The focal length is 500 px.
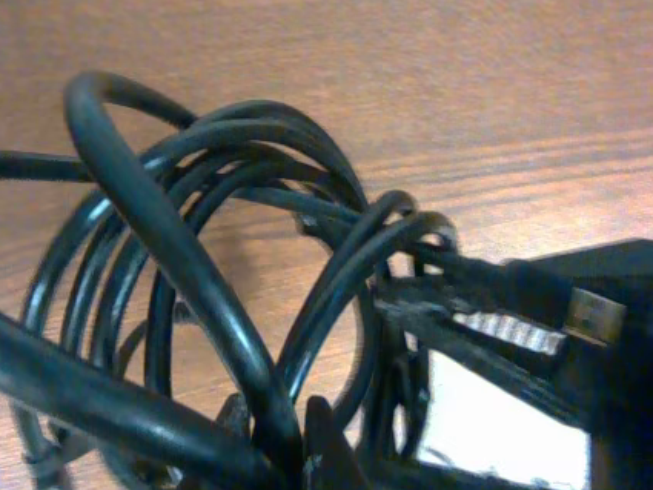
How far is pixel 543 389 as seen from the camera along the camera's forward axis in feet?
0.528

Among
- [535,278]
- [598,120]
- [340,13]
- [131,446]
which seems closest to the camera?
[131,446]

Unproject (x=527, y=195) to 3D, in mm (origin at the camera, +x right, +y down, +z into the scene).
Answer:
(127, -31, 327)

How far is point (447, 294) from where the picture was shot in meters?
0.159

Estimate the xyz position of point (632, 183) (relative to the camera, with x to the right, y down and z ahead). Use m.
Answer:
(0.204, -0.041, 0.350)

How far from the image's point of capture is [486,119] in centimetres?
32.3

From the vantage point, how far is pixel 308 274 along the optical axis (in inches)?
11.21

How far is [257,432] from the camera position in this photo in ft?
0.263

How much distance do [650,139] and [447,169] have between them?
0.155m

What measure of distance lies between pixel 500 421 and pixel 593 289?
0.193m

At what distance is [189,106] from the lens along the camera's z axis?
10.70 inches

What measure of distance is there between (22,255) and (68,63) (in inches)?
4.13

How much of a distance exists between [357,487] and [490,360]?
11.5cm

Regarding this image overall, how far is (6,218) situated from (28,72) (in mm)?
78

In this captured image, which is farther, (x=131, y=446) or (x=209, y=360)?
(x=209, y=360)

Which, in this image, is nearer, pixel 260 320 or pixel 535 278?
pixel 535 278

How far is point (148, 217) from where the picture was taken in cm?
7.4

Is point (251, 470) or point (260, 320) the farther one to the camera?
point (260, 320)

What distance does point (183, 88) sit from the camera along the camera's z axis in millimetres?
271

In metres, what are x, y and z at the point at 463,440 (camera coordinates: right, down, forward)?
(0.081, 0.117, 0.305)

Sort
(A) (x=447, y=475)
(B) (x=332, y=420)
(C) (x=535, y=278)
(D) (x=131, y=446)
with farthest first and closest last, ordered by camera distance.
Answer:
(C) (x=535, y=278) > (A) (x=447, y=475) > (B) (x=332, y=420) > (D) (x=131, y=446)

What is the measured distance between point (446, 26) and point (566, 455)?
0.916ft

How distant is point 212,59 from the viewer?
27.7 cm
